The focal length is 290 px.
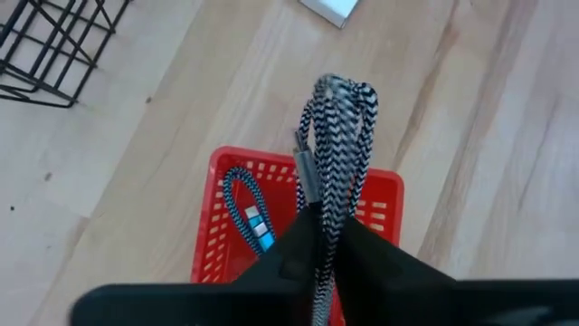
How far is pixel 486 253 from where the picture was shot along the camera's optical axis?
0.236 m

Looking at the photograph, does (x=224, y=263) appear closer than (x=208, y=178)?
No

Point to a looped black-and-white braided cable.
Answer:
[336, 127]

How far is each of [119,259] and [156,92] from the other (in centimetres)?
11.7

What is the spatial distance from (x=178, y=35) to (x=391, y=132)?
17.7 centimetres

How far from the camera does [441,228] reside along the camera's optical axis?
23.2 cm

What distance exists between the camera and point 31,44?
7.82 inches

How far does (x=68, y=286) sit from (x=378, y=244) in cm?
21.2

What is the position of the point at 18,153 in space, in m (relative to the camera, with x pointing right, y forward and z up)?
(-0.181, 0.192, 0.008)

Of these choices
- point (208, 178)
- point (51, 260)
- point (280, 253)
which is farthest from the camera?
point (51, 260)

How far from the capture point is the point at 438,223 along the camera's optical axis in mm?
232

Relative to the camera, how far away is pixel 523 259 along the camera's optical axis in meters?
0.240

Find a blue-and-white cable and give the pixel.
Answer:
(249,213)

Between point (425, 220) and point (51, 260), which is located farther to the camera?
point (425, 220)

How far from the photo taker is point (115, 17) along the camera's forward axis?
20.9 cm

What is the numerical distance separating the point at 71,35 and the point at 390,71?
0.237 meters

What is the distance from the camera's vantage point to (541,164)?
0.250 meters

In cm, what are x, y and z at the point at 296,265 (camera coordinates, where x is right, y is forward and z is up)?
(0.1, 6.4, -2.2)

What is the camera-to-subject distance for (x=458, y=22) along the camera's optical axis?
25.1 cm
